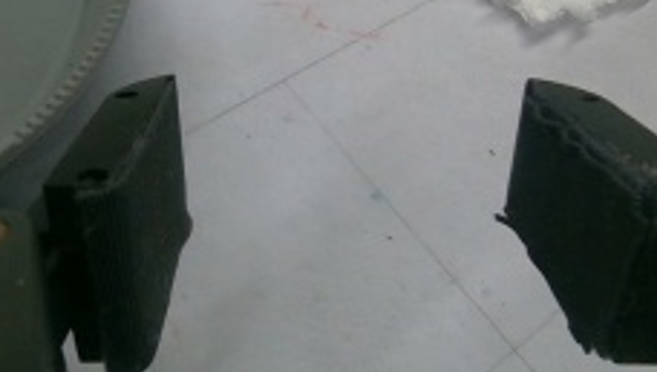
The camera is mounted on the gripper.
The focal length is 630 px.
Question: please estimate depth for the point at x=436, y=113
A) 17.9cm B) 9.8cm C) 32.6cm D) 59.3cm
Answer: A

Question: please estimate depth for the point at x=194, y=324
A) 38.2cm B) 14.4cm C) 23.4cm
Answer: B

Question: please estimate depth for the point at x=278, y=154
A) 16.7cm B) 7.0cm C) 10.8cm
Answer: A

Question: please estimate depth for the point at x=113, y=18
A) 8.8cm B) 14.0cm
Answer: B

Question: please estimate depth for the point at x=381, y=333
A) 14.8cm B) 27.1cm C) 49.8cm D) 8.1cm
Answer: A

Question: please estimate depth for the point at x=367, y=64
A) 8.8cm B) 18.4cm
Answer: B

